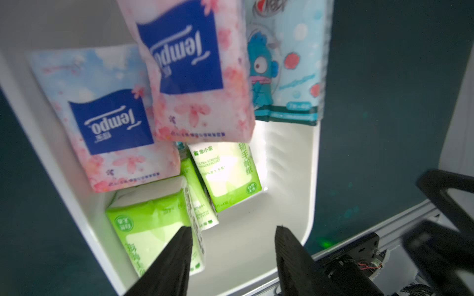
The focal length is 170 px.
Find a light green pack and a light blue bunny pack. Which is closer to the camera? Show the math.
Light green pack: at (224, 160), depth ≈ 13.8 cm
Light blue bunny pack: at (288, 26), depth ≈ 8.1 cm
Depths: 8.1 < 13.8
Closer to the camera: light blue bunny pack
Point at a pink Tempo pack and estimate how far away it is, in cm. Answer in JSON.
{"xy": [190, 37], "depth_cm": 6.3}
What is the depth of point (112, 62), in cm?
7.7
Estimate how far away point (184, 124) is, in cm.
7.8
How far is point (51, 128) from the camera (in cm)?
8.0
